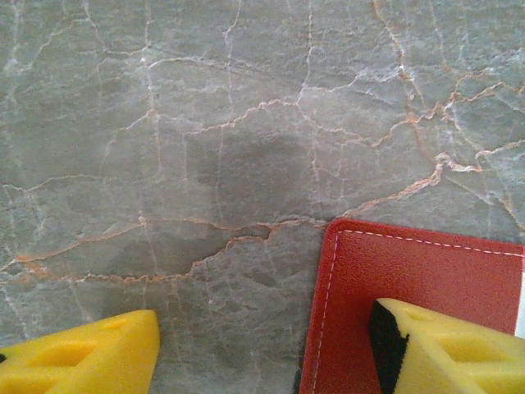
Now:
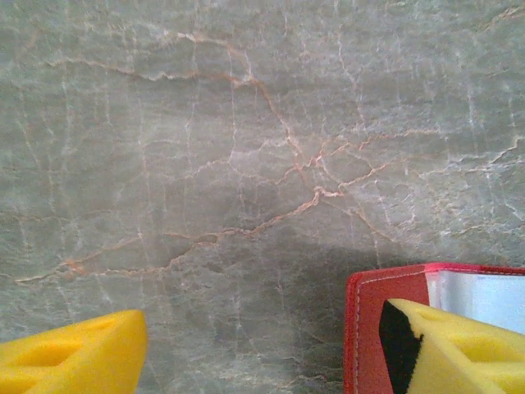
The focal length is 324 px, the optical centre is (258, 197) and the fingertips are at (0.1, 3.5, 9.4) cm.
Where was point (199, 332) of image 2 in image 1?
[234, 375]
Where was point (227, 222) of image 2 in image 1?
[289, 205]
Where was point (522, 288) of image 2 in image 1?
out of view
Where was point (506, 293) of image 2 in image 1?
out of view
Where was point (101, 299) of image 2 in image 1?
[78, 319]
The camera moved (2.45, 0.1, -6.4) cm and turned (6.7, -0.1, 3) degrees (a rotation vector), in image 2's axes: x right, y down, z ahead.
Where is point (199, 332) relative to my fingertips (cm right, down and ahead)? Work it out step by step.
Same point in image 1: (234, 375)
Lens distortion: small
With the camera's turn undone = (234, 375) rotated by (-6.7, 0.1, -3) degrees = (244, 429)
Disparity in y = 429 - 332 = 97 px
Pixels from centre = 429 - 197 = 232 px
Depth = (focal length × move down - pixels from centre × move ahead) / disparity = (324 × 0.1 - 232 × (-6.4)) / 97 = (32.4 - (-1484.8)) / 97 = 1517.2 / 97 = 15.6 cm
Right of the camera = (x - centre x) × depth / focal length = (199 - 258) × 15.6 / 324 = -2.8 cm
Down from the camera = (y - centre y) × depth / focal length = (332 - 197) × 15.6 / 324 = 6.5 cm
Offset = (right, down, depth) - fingertips = (-2.8, 6.5, 15.6) - (0.1, 3.5, 9.4) = (-2.9, 3.0, 6.2) cm
Between the fingers? no
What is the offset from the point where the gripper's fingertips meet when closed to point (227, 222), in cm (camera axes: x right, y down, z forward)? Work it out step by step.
Same point in image 1: (289, 205)
Lens distortion: small
With the camera's turn undone = (289, 205) rotated by (-6.7, 0.1, -3) degrees = (291, 242)
Disparity in x = 291 - 227 = 64 px
Pixels from centre = 291 - 258 = 33 px
Depth = (focal length × move right - pixels from centre × move ahead) / disparity = (324 × 2.45 - 33 × (-6.4)) / 64 = (793.8 - (-211.2)) / 64 = 1005 / 64 = 15.7 cm
Right of the camera = (x - centre x) × depth / focal length = (227 - 258) × 15.7 / 324 = -1.5 cm
Down from the camera = (y - centre y) × depth / focal length = (222 - 197) × 15.7 / 324 = 1.2 cm
Offset = (right, down, depth) - fingertips = (-1.5, 1.2, 15.7) - (0.1, 3.5, 9.4) = (-1.6, -2.3, 6.3) cm
Between the fingers? no
